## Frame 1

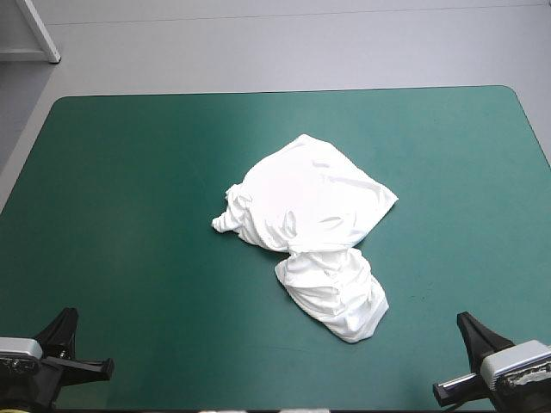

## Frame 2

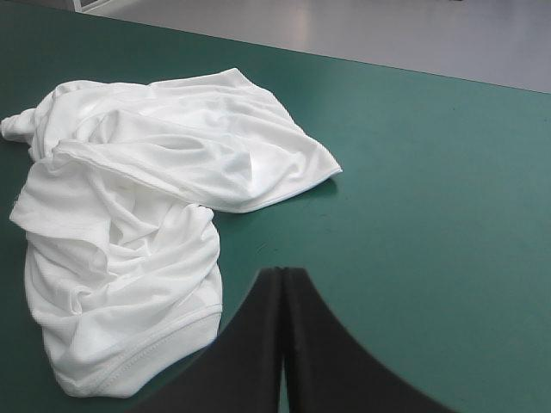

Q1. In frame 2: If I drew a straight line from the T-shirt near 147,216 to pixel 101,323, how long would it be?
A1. about 4.1 inches

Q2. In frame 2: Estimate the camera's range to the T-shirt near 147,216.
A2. about 14.4 inches

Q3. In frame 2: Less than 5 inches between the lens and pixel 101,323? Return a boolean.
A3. false

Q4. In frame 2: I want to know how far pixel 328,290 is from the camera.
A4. about 13.8 inches

